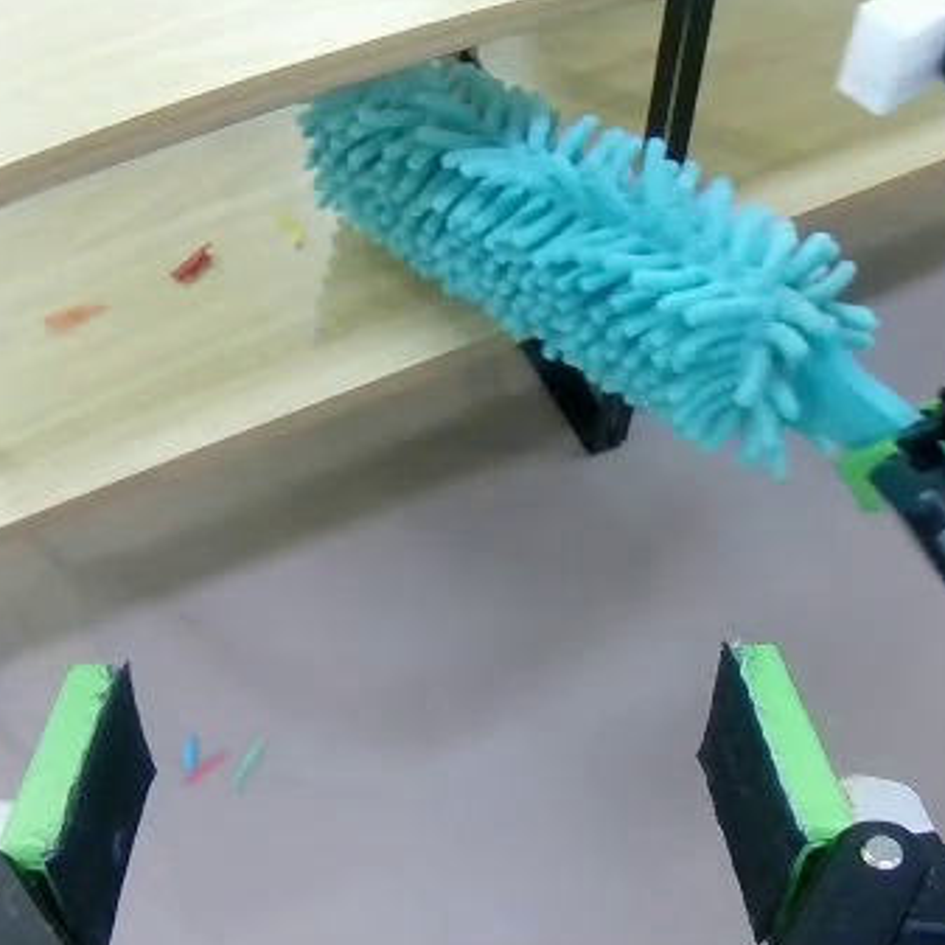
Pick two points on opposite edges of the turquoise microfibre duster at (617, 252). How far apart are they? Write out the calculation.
Actual size: about 8.8 cm
Opposite edges: (556, 357), (671, 161)
Size in the image = sqrt((671 - 556)^2 + (357 - 161)^2) = 227 px
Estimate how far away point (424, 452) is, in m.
0.621
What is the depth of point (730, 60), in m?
0.569
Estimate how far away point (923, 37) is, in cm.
20.0
